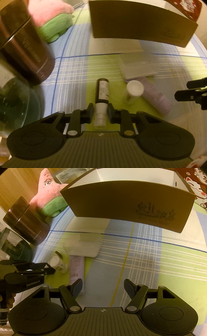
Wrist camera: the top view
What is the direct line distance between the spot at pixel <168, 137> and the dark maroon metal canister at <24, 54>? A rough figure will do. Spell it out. nine inches
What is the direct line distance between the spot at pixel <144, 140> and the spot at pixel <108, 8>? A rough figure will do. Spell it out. ten inches
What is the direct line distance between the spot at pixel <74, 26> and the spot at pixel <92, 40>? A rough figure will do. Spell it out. five inches
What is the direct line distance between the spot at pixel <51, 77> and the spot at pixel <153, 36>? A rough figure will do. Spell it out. twelve inches
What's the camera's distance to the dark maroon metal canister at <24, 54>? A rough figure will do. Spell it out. five inches
